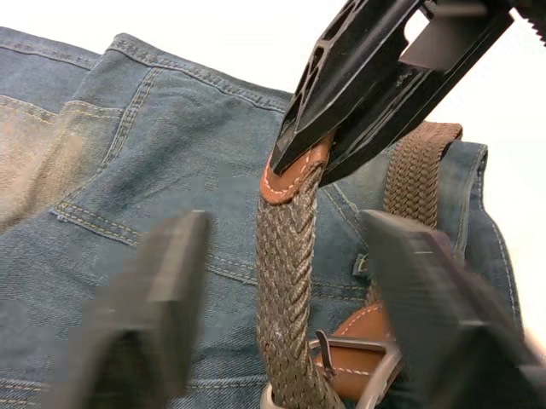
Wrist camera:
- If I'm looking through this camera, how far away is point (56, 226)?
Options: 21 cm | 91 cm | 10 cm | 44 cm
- 21 cm
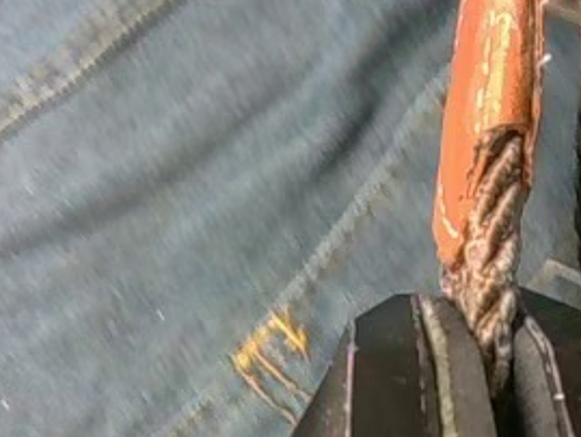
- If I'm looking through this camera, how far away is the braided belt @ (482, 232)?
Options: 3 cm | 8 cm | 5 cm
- 8 cm
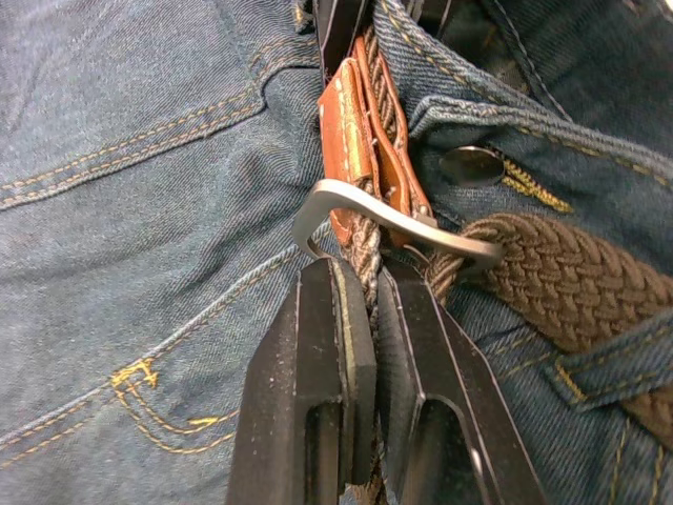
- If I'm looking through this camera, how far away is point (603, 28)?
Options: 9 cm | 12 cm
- 12 cm
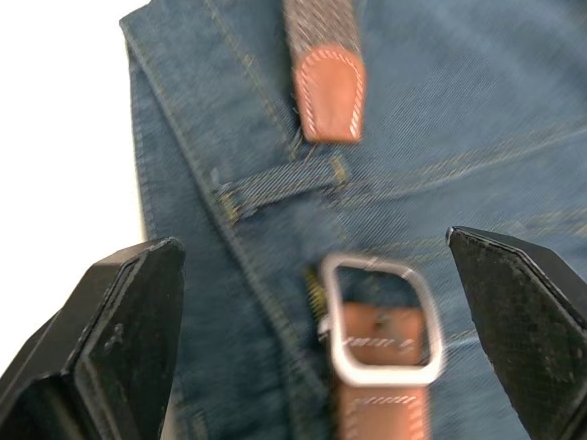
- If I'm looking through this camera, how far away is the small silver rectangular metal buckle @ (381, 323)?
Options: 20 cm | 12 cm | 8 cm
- 12 cm
